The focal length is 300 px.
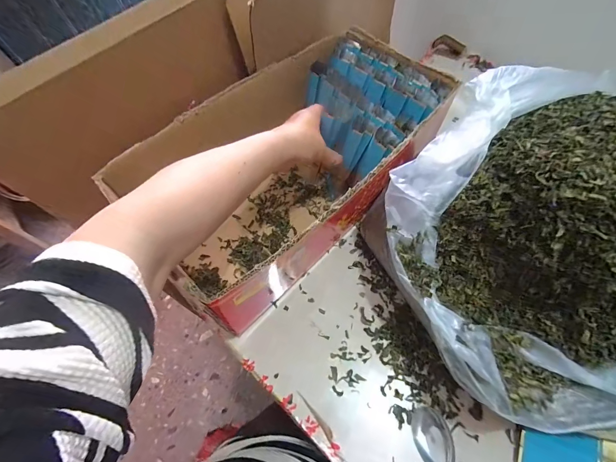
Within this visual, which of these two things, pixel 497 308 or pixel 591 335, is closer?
pixel 591 335

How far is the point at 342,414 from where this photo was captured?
0.341m

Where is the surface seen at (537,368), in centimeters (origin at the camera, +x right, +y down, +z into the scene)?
(21.8, 13.1, 28.1)

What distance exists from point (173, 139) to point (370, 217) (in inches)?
11.40

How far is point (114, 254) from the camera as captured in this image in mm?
186

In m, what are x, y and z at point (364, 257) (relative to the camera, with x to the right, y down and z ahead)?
(0.084, 0.040, 0.444)

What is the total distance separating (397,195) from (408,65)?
25.9 cm

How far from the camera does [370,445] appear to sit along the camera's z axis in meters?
0.325

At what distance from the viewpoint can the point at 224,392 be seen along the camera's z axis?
3.000 ft

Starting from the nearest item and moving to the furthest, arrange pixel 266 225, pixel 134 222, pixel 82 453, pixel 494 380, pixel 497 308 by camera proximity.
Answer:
pixel 82 453 < pixel 134 222 < pixel 494 380 < pixel 497 308 < pixel 266 225

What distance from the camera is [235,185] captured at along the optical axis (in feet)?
0.926

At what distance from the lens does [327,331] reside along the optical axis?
390 mm

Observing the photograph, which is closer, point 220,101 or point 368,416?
point 368,416

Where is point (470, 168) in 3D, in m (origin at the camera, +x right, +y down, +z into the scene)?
(0.169, -0.065, 0.310)

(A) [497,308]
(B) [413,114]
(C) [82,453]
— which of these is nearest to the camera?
(C) [82,453]

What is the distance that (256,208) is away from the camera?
0.488 m

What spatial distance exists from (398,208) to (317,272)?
153 mm

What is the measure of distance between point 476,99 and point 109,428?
1.308ft

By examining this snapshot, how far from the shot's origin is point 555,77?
0.329 metres

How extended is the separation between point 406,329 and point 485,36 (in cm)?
95.3

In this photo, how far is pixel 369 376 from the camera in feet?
1.183
